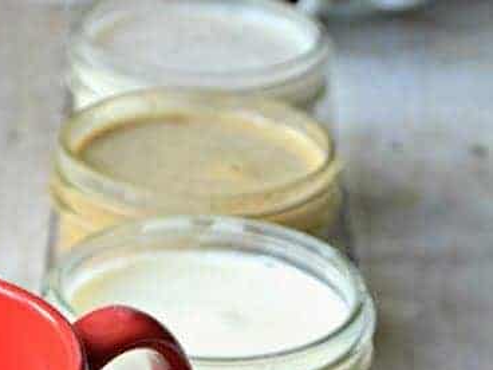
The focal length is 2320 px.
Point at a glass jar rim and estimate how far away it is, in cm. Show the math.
Position in the image: (247, 243)
Opposite edges: (78, 243), (373, 323)
Span in pixels = √((373 − 78)² + (323 − 243)²) = 306 px
True span ≈ 8.8 cm
Depth = focal length × true span ÷ span in pixels = 2320 × 8.8 ÷ 306 = 66.7 cm
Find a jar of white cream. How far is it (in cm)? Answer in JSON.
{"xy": [241, 365], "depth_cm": 61.7}
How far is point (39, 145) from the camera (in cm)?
88.6
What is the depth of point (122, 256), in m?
0.67
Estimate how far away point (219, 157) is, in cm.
77.8
